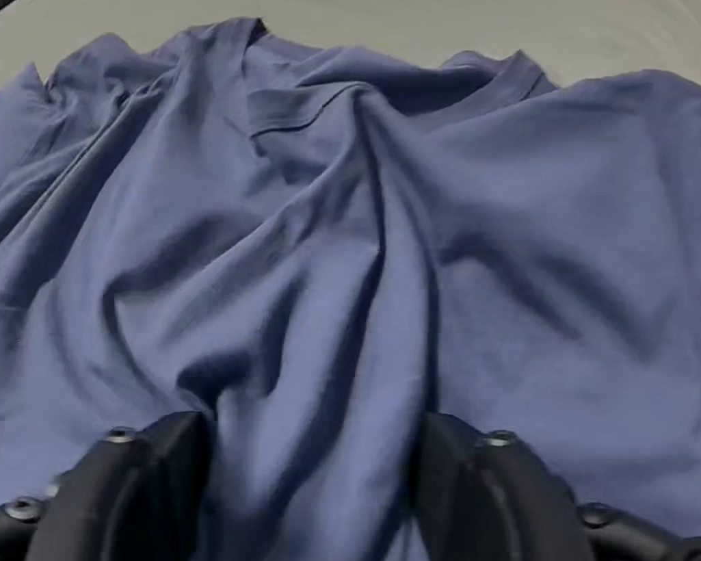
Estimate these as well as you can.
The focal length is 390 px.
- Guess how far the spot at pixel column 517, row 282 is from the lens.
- About 16.1 cm.
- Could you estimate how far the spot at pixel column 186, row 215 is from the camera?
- About 16.9 cm.
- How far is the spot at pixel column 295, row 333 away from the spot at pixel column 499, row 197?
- About 10.5 cm.
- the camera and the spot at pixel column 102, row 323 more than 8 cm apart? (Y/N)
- Y.
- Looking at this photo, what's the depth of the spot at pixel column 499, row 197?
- About 16.4 cm.
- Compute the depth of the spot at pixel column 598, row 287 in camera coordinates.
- About 14.9 cm.
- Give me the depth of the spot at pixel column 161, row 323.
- About 14.8 cm.
